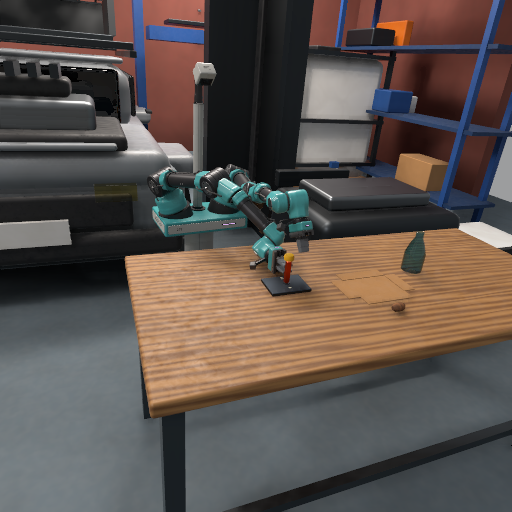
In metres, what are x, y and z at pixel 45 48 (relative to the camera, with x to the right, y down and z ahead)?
(-3.325, -3.277, 6.364)

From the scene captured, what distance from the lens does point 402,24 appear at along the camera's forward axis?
559.8 centimetres

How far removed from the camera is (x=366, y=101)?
565.3 cm

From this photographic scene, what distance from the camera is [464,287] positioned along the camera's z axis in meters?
1.632

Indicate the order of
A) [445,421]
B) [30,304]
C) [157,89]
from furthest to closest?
[157,89]
[30,304]
[445,421]

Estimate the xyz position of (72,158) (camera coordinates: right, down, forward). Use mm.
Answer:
(-1131, -601, 2483)

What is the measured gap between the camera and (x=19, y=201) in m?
2.432

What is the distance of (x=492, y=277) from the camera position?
1734 millimetres

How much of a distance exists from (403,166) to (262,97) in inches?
97.68

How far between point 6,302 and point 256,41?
2.921 meters

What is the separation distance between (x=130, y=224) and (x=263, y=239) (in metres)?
1.385

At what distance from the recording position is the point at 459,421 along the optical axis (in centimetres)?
210.4

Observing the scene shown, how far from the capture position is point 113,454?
1789 millimetres

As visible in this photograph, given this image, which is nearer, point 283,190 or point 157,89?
point 283,190

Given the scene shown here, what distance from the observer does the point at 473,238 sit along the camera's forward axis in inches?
84.61

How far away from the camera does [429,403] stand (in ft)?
7.234

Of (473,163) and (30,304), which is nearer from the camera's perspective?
(30,304)

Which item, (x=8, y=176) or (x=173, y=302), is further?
(x=8, y=176)

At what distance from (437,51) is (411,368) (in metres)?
4.131

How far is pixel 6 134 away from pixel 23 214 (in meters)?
0.472

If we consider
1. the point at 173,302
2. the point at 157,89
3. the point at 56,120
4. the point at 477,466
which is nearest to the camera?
the point at 173,302

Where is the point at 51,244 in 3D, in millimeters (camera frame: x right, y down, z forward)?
(-1291, -73, 2544)

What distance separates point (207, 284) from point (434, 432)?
143.0 centimetres
